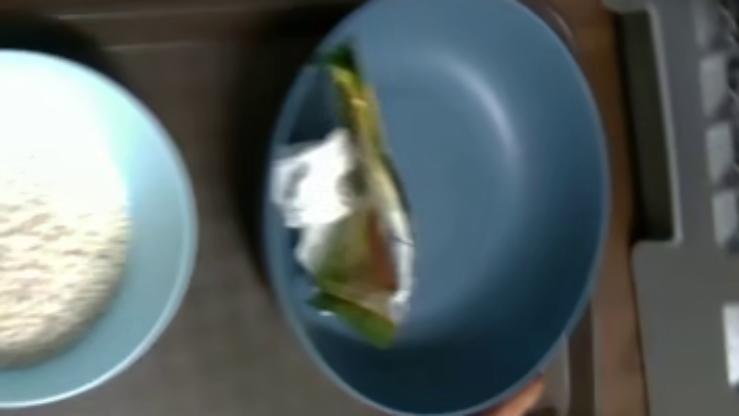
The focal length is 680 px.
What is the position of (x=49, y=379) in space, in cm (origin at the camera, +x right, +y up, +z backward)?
(-11.6, -6.2, -23.1)

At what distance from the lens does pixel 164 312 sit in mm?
246

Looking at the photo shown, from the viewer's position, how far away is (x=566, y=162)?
0.382 metres

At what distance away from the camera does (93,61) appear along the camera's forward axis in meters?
0.271

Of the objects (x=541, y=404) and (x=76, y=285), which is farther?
(x=541, y=404)

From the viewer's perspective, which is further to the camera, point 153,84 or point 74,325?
point 153,84

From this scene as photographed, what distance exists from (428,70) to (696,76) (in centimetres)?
16.5

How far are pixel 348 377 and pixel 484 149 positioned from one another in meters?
0.154

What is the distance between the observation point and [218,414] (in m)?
0.308

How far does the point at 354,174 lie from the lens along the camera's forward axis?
0.299 meters

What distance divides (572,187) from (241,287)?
189 mm

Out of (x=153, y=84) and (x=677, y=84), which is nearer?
(x=153, y=84)

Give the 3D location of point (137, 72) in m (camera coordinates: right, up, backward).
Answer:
(-0.098, 0.057, -0.282)

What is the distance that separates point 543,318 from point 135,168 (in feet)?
0.754

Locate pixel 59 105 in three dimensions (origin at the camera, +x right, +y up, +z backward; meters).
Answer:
(-0.114, 0.038, -0.242)

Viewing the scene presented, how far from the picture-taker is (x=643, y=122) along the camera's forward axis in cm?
45.6

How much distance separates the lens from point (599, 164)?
1.233ft

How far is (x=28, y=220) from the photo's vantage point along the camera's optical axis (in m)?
0.248

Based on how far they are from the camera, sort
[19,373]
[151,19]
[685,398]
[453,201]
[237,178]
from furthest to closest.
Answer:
[685,398], [453,201], [237,178], [151,19], [19,373]

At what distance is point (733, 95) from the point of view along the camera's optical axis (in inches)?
16.14

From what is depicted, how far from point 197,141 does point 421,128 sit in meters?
0.122

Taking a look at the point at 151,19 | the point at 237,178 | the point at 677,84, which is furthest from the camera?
the point at 677,84

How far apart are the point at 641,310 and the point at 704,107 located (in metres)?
0.145
